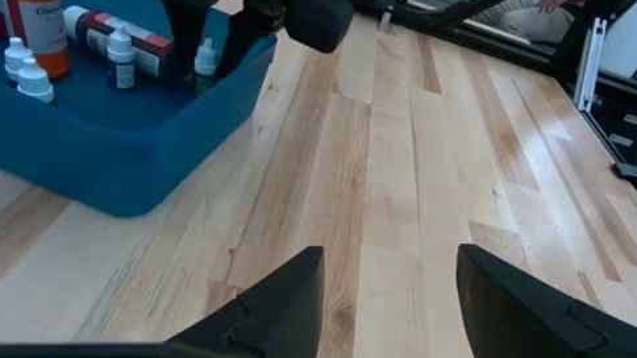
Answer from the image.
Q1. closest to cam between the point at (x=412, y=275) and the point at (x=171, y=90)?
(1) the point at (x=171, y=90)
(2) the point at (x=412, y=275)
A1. 2

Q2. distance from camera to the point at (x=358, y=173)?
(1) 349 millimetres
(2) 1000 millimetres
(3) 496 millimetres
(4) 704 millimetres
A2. 1

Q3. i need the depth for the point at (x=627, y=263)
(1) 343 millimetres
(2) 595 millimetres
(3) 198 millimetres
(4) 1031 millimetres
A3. 1

